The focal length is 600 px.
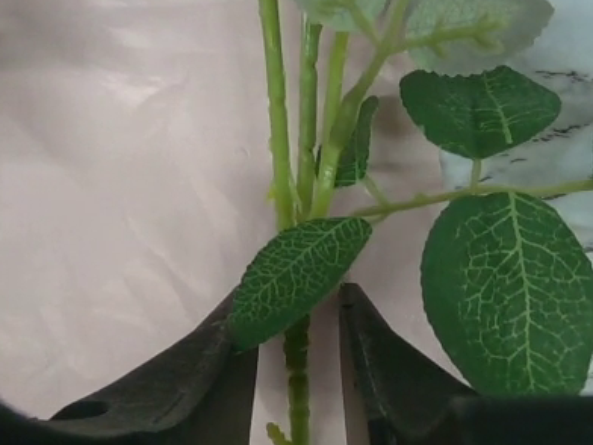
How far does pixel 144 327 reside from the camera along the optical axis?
0.155 meters

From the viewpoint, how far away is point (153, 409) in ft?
0.247

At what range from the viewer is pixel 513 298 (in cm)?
9.1

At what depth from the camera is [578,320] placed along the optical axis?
0.297 ft

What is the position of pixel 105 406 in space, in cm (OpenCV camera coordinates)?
(-2.4, 2.3, 7.6)

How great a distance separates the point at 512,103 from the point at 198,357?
0.079 metres

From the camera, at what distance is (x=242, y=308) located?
106mm

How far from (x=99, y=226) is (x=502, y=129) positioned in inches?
3.85

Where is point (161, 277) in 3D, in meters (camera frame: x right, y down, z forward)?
(-0.034, 0.014, 0.152)

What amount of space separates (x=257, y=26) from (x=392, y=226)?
0.058m

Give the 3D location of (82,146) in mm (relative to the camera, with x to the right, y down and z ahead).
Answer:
(-52, -18, 145)

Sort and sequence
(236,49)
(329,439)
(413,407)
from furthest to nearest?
(329,439) > (236,49) > (413,407)

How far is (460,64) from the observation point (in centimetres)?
11.1

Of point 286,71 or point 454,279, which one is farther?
point 286,71

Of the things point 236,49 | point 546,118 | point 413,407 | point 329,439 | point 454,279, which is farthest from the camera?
point 329,439

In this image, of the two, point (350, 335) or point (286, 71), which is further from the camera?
point (286, 71)

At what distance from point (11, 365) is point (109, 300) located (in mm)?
33

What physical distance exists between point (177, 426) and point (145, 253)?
85 millimetres

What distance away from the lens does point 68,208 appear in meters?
0.149

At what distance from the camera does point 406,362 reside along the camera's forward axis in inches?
3.64

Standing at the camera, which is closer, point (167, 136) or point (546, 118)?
point (546, 118)

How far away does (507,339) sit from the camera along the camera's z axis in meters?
0.090
